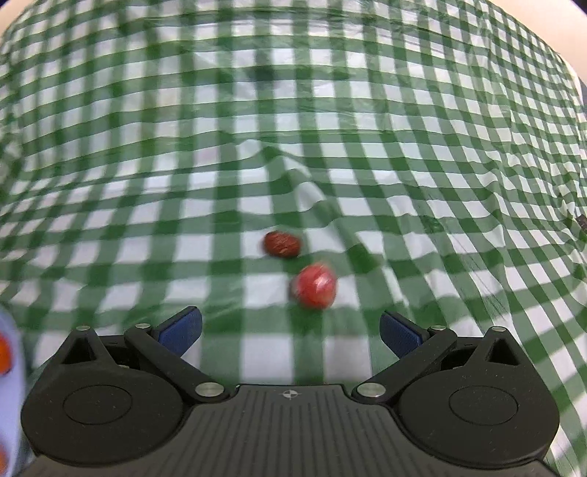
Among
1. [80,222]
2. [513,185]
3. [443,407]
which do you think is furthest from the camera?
[513,185]

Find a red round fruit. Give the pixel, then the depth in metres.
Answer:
[316,286], 0.187 metres

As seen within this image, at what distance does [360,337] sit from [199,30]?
1.554 ft

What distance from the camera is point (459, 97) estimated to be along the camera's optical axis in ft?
1.288

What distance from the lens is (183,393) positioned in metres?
0.056

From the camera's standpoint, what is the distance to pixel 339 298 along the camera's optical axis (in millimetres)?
201

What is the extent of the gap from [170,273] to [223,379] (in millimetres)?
103

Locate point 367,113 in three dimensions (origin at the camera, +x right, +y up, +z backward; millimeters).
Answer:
(119, 208, -387)

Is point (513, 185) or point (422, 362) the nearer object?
point (422, 362)

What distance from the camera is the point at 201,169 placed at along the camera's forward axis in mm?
334

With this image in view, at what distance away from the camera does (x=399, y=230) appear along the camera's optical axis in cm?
27.0

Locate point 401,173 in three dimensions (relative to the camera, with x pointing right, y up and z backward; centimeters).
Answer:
(14.9, 9.8, -34.5)

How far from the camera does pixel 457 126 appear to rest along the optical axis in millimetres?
386

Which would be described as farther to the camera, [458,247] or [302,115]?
[302,115]

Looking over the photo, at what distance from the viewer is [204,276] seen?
211mm

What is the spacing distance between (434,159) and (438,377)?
392 mm

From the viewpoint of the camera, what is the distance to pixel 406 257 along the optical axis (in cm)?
24.4

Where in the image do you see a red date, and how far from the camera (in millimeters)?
(283, 244), 228 millimeters

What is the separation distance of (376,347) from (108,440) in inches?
6.75
